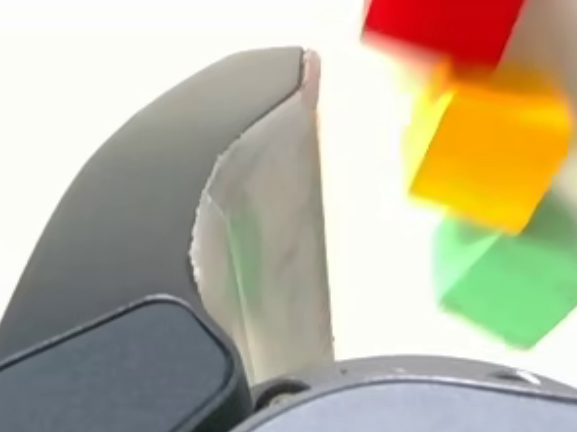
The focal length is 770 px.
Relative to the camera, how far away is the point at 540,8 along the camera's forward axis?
0.777 feet

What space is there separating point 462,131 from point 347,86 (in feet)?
0.178

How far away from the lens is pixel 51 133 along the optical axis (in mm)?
290

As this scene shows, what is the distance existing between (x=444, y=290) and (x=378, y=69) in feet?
0.259

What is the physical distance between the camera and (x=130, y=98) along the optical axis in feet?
0.905

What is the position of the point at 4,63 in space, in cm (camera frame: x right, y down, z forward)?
(-10.2, -5.5, 27.4)

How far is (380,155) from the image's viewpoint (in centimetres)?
27.7

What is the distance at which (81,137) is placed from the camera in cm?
28.9

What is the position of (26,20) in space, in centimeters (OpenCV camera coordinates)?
(-9.1, -6.8, 26.2)

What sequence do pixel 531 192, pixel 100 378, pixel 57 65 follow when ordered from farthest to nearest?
1. pixel 57 65
2. pixel 531 192
3. pixel 100 378

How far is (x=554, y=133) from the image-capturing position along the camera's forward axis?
0.220 metres

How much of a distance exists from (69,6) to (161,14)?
32mm

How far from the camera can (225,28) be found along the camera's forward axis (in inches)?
10.03

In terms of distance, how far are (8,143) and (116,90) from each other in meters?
0.052

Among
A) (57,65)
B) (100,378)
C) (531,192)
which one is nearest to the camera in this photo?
(100,378)

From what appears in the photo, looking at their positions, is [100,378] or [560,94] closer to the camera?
[100,378]

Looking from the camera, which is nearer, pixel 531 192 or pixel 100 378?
pixel 100 378

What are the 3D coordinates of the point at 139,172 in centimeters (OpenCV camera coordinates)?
(-1.7, -0.5, 9.0)

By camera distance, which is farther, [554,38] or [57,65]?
[57,65]

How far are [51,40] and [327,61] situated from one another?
0.098 metres

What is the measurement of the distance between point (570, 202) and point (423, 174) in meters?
0.078

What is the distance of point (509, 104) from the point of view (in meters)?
0.219

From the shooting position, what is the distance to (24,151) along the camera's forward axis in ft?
0.972
